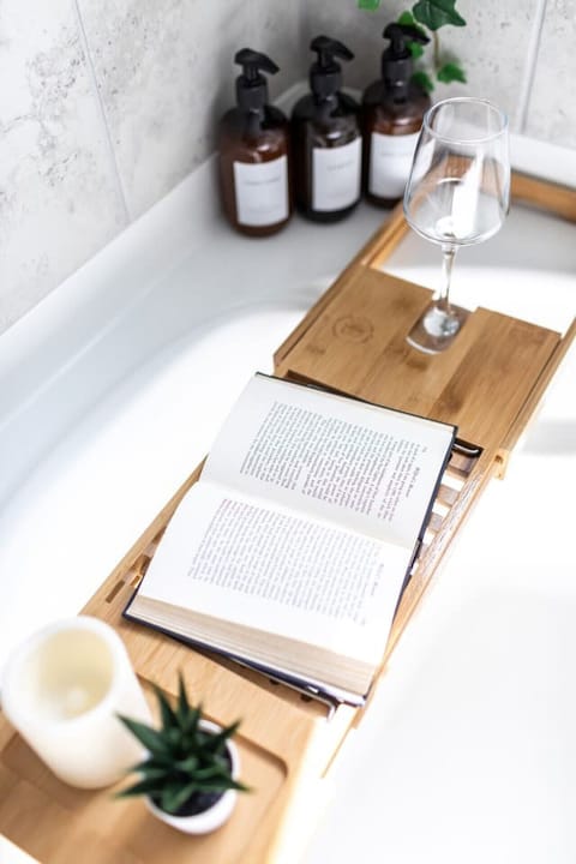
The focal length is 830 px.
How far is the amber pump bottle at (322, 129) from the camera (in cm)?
100.7
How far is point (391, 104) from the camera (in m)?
1.011
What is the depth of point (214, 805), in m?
0.550
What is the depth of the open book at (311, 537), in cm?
70.0
